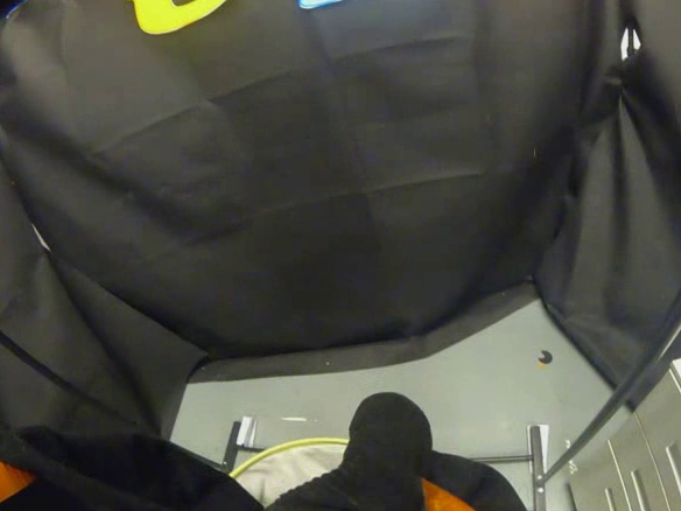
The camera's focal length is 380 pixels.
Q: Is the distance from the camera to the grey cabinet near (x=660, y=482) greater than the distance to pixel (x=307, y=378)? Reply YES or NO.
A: NO
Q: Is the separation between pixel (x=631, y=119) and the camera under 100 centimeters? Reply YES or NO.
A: YES
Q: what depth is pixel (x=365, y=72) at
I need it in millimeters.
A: 675 millimeters
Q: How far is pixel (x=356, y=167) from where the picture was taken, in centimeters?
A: 77.7 centimeters
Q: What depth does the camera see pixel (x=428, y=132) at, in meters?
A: 0.727 meters
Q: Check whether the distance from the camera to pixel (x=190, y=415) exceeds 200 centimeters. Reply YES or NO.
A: NO
